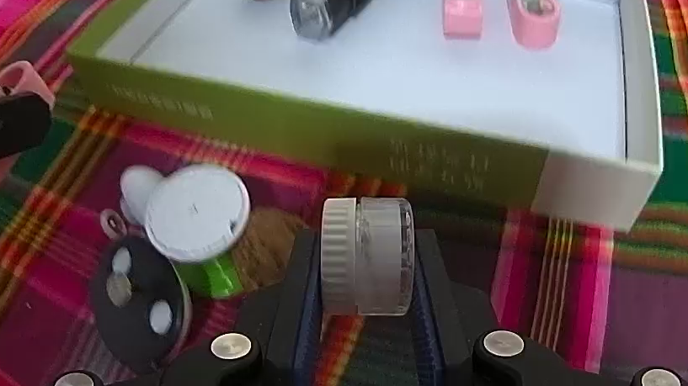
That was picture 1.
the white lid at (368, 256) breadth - 2.1 centimetres.
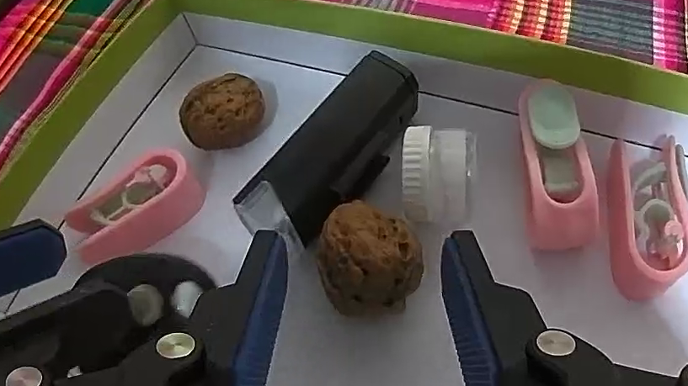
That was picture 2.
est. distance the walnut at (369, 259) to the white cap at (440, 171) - 3.0 centimetres.
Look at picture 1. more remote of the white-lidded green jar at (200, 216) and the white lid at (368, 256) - The white-lidded green jar.
